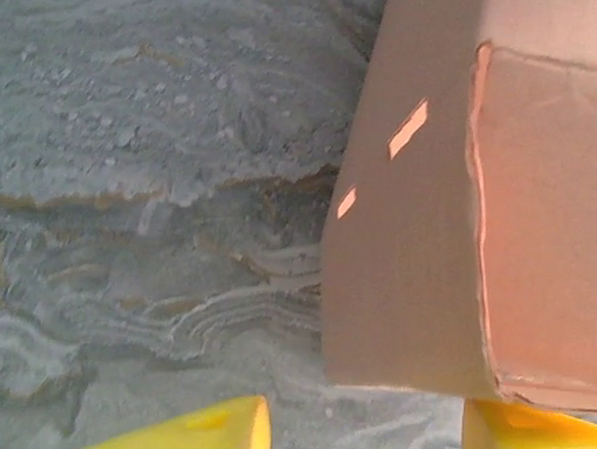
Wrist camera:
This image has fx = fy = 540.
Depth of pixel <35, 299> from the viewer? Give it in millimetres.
I'd say 157 millimetres.
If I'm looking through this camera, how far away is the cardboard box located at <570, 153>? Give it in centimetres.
I'd say 6.9 centimetres.
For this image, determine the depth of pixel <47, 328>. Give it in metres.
That's 0.156 metres.
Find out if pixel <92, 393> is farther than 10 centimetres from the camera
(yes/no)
yes
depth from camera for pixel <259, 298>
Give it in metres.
It's 0.174 metres away.
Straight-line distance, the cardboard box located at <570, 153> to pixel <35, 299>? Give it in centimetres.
About 14.3 centimetres, straight-line.
